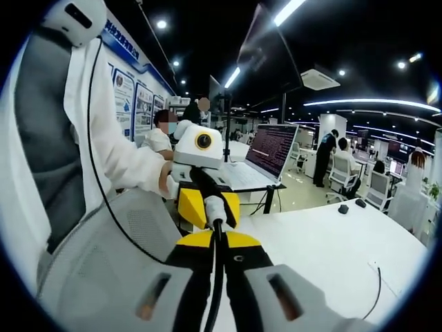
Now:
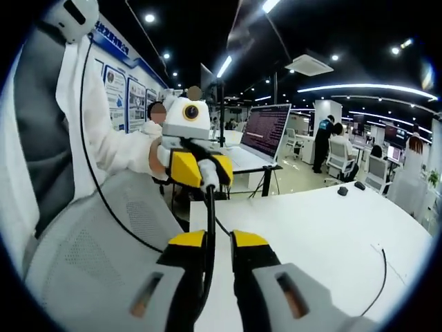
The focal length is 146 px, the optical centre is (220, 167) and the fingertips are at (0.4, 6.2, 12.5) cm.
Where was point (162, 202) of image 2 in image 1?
[167, 214]
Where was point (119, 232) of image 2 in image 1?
[127, 245]
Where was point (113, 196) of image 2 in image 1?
[122, 212]
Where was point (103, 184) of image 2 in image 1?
[110, 196]
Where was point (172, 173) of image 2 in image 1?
[179, 208]
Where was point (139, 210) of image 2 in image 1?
[145, 223]
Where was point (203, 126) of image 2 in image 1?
[214, 156]
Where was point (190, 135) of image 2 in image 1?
[202, 163]
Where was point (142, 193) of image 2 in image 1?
[148, 205]
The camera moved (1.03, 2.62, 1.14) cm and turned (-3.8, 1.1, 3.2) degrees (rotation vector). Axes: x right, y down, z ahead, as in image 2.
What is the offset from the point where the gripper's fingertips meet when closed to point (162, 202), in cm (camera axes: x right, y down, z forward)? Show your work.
In image 1: (167, 214)
Lens distortion: small
Without the rotation = (167, 214) rotated by (3.8, -1.1, -3.2) degrees = (167, 207)
Shift in x = 167 - 162 = 5 px, too small to triangulate
Estimated depth ≈ 33.1 cm
Right of the camera ≈ -14.2 cm
Down from the camera ≈ 8.5 cm
Offset = (right, down, depth) - fingertips = (-14.2, 8.5, 33.1) - (0.4, 6.2, 12.5) = (-14.6, 2.3, 20.6) cm
Would the fingertips close on that exact spot? no
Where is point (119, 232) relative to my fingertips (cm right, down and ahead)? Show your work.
In image 1: (127, 245)
Lens distortion: too large to triangulate
Estimated depth ≈ 17.9 cm
Right of the camera ≈ -16.6 cm
Down from the camera ≈ 10.6 cm
Offset = (right, down, depth) - fingertips = (-16.6, 10.6, 17.9) - (0.4, 6.2, 12.5) = (-17.0, 4.4, 5.4) cm
Would the fingertips close on that exact spot? no
